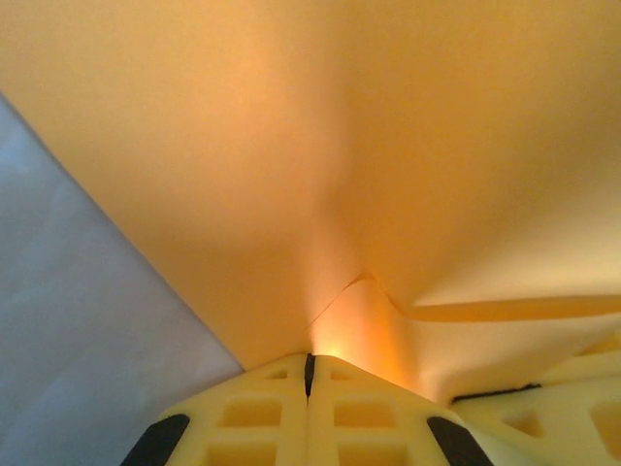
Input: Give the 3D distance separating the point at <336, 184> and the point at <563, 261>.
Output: 4.8 centimetres.
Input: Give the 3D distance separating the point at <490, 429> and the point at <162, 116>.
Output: 7.5 centimetres.
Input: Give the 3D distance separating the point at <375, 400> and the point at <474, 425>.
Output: 1.9 centimetres.
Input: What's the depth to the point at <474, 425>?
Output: 7.0 centimetres.
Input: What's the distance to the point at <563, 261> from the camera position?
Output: 7.5 centimetres.
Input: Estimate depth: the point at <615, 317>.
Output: 7.2 centimetres.
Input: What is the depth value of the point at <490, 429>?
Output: 6.8 centimetres.
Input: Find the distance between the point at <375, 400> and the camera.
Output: 7.0 centimetres.
